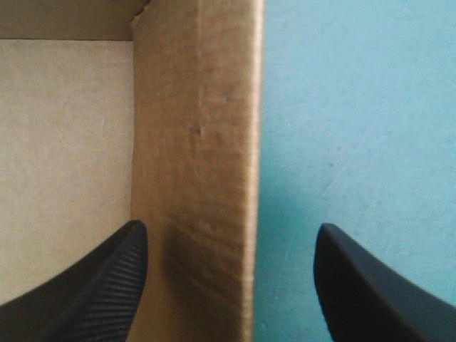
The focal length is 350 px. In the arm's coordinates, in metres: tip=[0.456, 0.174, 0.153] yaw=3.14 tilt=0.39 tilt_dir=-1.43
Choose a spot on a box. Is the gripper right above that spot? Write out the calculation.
Box: at (122, 130)
Where the gripper would land: (230, 247)
Gap right in the picture ≈ -0.059 m
Gap up in the picture ≈ 0.045 m
Picture right, in the arm's axes = (cos(yaw), sin(yaw)) = (cos(3.14), sin(3.14)) = (-1.000, 0.002)
Picture up, in the arm's axes = (-sin(yaw), cos(yaw)) = (-0.002, -1.000)
Move = gap right × picture right + gap up × picture up = -0.059 × (-1.000, 0.002) + 0.045 × (-0.002, -1.000) = (0.059, -0.045) m
Goal = tip + move = (0.456, 0.174) + (0.059, -0.045) = (0.515, 0.129) m
Length of the move = √(0.059² + (-0.045)²) = 0.074 m
Lined up (within 0.02 m)? 0.074 ≥ 0.02, so no
